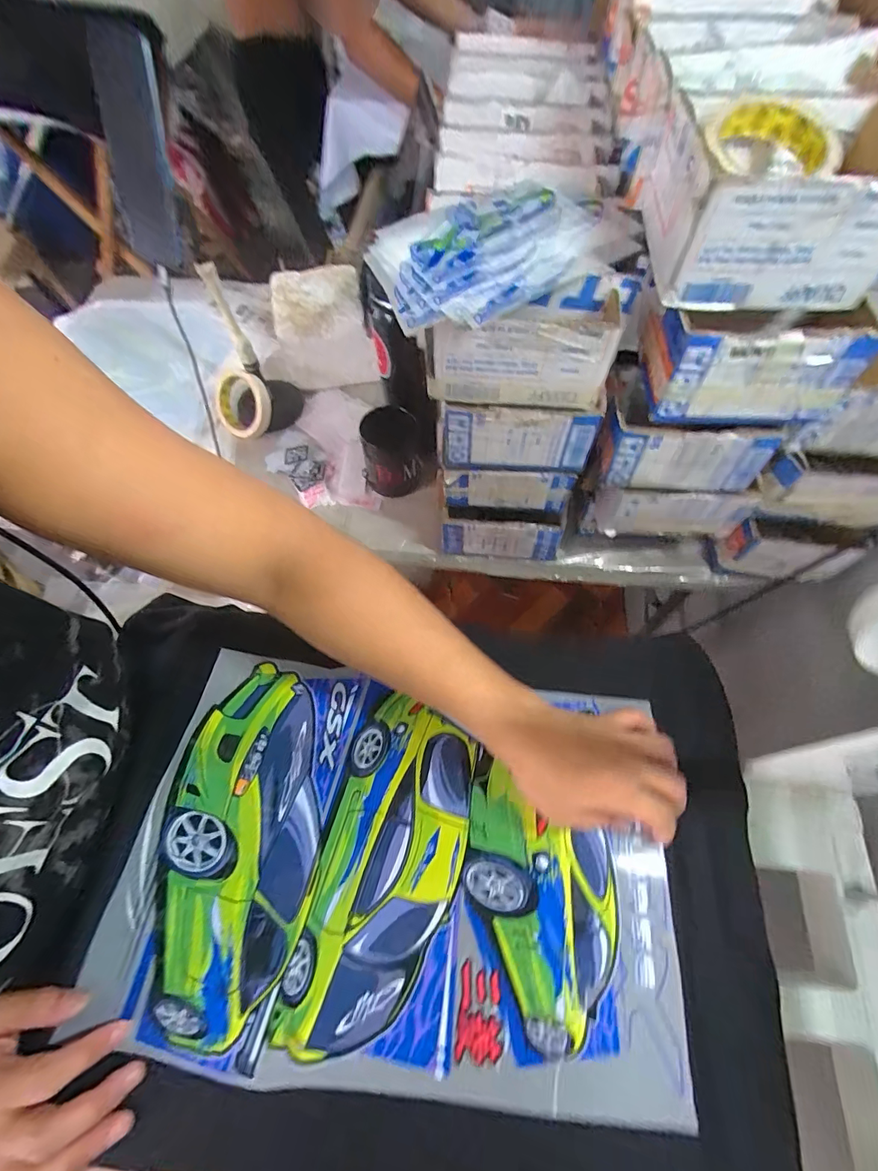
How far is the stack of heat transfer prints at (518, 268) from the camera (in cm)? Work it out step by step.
Opposite edges: (391, 310), (631, 215)
Physical size ≈ 21.4 cm
Size in the image = √((631 - 391)² + (310 - 215)²) = 258 px
Focal length ≈ 440 px
Depth = focal length × physical size / size in the image = 440 × 21.4 / 258 = 36.5 cm
